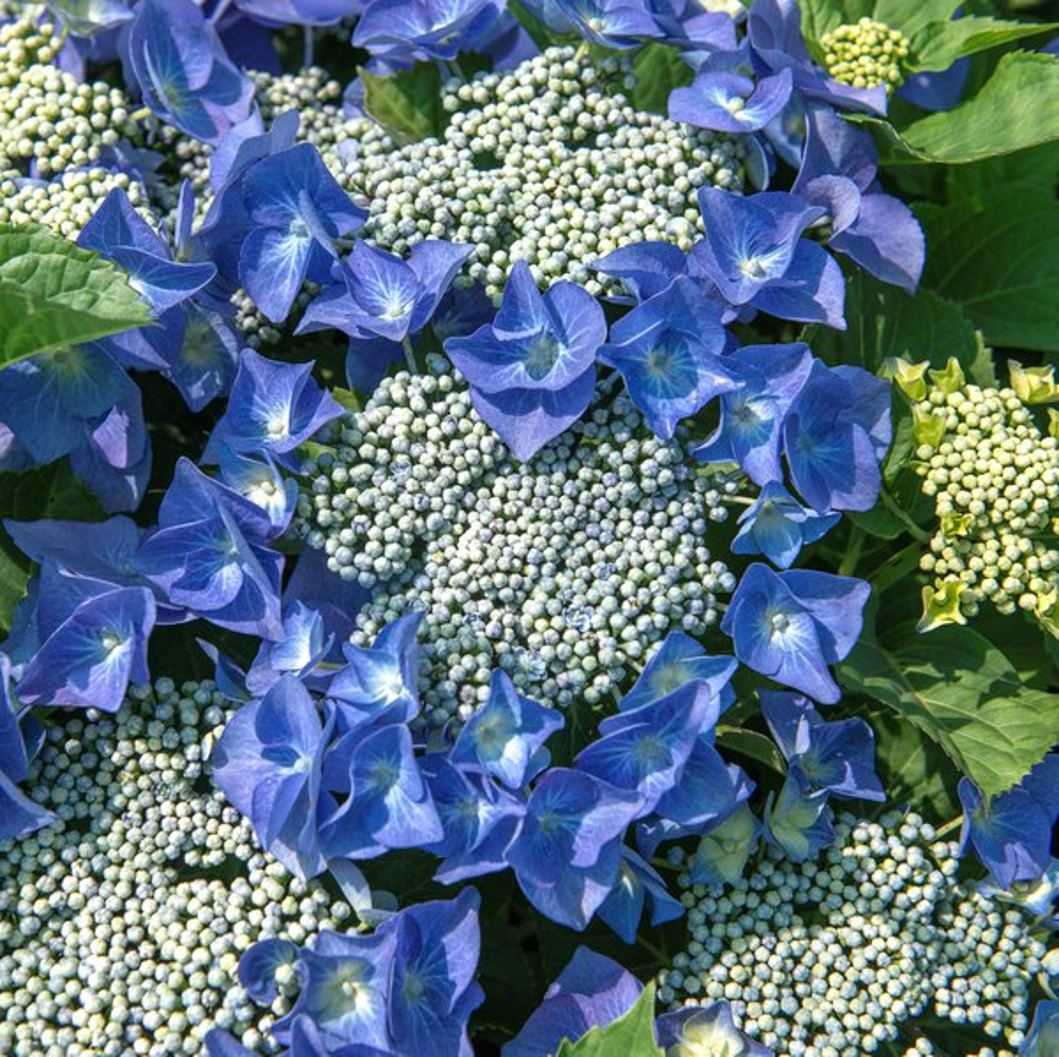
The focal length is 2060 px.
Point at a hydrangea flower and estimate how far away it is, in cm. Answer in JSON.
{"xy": [277, 772], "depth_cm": 46.1}
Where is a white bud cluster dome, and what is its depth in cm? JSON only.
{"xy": [516, 542], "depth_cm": 47.1}
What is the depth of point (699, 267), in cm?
48.3
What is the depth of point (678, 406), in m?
0.471
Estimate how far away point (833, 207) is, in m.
0.513
